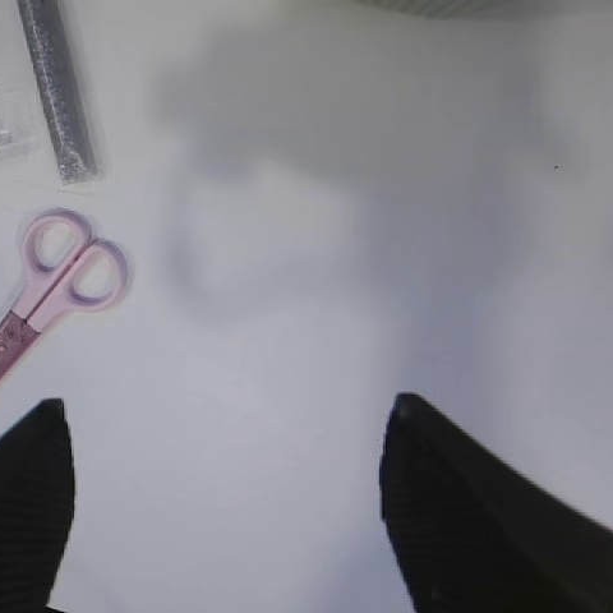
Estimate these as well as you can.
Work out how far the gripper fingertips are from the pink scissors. 20 centimetres.
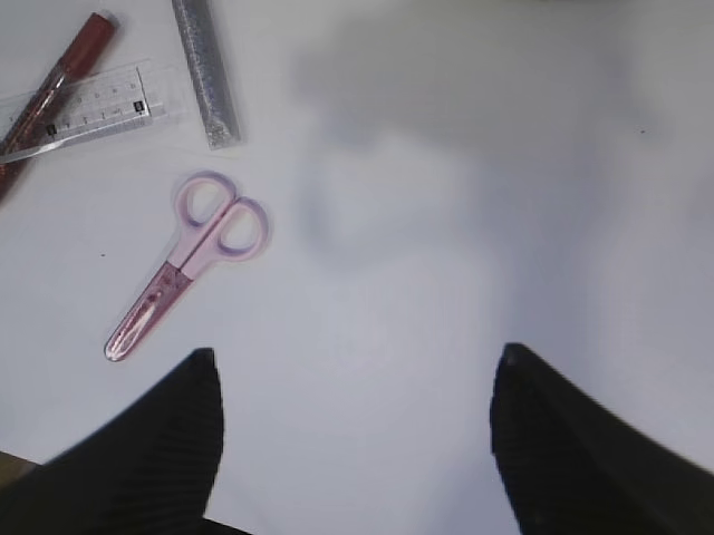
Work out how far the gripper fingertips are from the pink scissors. 20 centimetres.
